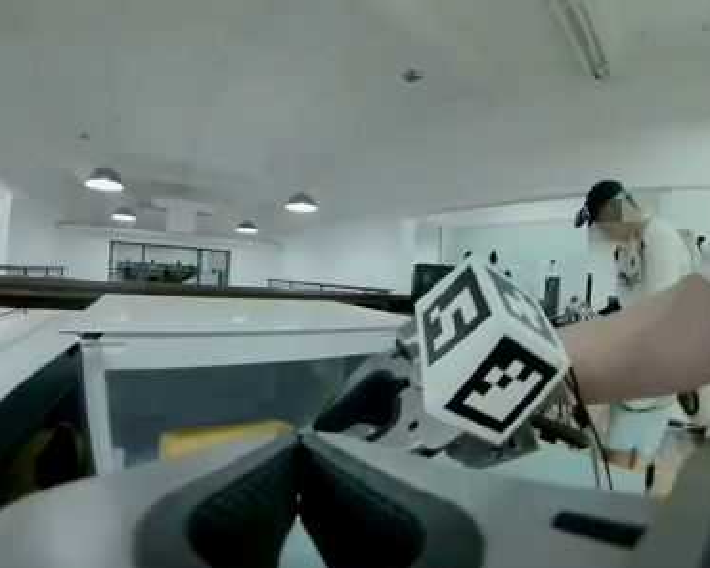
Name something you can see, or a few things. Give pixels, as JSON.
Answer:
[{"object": "door", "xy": [209, 391]}]

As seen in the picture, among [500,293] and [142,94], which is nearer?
[500,293]

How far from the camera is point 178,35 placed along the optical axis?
2.037m

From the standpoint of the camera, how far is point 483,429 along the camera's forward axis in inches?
6.27

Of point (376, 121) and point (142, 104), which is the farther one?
point (376, 121)

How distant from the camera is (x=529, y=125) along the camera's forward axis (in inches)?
118.36

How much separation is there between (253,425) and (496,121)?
4.124 m

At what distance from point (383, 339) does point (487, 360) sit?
0.199 metres

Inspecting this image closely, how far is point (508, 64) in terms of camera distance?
2.693m

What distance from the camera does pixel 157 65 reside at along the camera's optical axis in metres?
2.306

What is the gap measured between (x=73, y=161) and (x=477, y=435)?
6.124 meters

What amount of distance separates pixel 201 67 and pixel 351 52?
1.699 metres

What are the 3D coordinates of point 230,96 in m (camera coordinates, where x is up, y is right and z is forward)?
(2.474, -1.528, 3.142)

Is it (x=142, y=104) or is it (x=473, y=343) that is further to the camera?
(x=142, y=104)

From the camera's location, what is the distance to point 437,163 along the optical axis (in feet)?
12.710

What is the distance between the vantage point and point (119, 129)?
10.029ft

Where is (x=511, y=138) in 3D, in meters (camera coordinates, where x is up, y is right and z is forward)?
(1.721, 1.921, 3.158)

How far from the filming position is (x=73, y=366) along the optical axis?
4.93 inches
